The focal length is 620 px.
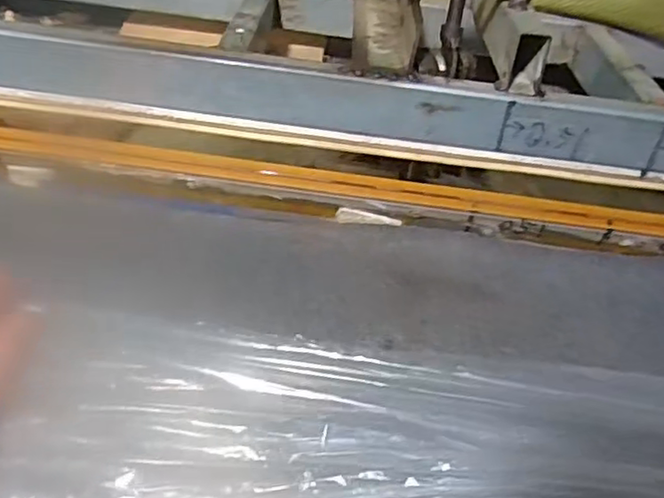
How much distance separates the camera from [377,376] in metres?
0.401

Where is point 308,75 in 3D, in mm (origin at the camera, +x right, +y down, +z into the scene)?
(-15, -109, 387)

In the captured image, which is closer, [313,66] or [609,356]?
[313,66]

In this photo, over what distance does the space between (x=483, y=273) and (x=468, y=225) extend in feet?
0.132

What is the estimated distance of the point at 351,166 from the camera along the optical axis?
533 mm

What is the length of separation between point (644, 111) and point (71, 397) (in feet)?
1.303

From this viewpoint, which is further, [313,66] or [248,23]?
[248,23]

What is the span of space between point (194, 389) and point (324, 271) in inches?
5.07

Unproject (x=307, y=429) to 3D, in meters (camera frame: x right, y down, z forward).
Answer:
(-0.016, 0.110, 0.389)

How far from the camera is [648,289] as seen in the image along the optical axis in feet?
1.580

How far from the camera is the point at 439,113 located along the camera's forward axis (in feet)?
1.313

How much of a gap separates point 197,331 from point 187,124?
13.9 centimetres

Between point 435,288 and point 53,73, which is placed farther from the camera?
point 435,288

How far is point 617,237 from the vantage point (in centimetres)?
47.3

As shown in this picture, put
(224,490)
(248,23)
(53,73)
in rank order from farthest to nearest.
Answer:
(248,23)
(53,73)
(224,490)

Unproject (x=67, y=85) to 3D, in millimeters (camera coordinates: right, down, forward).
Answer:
(-171, -105, 395)

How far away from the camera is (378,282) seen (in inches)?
18.54

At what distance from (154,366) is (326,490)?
0.437 feet

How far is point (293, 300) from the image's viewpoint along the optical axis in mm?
446

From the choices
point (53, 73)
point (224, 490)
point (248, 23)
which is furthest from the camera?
point (248, 23)

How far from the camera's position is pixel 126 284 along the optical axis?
42.6 cm

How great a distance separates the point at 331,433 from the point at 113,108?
0.252 meters

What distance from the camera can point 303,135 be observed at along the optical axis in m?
0.417
